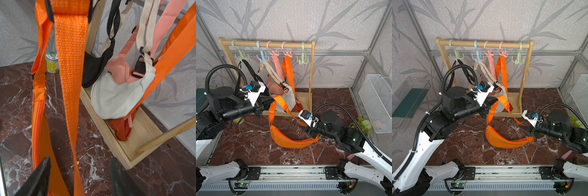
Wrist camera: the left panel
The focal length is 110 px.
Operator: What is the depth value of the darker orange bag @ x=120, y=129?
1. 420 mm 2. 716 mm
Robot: 1
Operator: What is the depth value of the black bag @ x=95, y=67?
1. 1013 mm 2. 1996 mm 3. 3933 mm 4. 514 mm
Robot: 4
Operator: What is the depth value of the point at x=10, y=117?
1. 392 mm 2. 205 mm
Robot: 1
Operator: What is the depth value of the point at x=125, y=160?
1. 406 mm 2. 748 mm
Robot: 1
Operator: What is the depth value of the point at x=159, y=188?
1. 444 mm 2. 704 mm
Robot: 1
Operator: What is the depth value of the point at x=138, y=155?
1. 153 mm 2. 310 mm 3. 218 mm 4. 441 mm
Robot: 4
